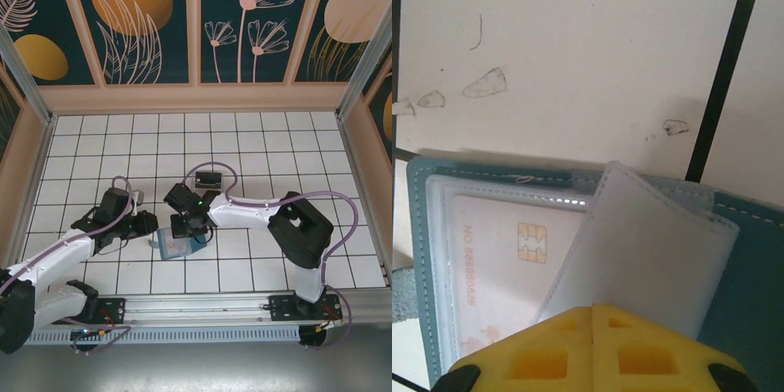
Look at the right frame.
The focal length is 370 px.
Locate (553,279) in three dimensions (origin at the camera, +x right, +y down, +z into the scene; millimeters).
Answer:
(-10, 25, 109)

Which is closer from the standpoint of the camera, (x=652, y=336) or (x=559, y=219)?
(x=652, y=336)

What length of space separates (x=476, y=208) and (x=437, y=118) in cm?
3.2

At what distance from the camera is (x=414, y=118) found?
0.396ft

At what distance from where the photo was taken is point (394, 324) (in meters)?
0.15

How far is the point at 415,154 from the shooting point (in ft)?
0.41

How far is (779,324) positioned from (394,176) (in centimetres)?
12.9

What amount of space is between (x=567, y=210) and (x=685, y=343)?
0.05m

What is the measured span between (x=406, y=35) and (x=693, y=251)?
107mm

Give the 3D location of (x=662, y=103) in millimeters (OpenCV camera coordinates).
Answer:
(19, -24, 96)

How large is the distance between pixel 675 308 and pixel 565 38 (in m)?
0.08

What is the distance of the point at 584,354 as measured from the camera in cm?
6.7

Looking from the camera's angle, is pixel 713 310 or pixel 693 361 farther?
pixel 713 310

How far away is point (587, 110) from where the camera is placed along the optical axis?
10.2 cm

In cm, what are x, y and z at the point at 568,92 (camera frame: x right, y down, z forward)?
(-0.5, -2.9, 10.3)

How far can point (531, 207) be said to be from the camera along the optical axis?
0.11 metres

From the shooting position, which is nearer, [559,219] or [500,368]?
[500,368]

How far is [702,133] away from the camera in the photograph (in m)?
0.10

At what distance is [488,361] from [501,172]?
0.197ft

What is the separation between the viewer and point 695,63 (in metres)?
0.09

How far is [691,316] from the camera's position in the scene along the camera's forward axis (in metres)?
0.10
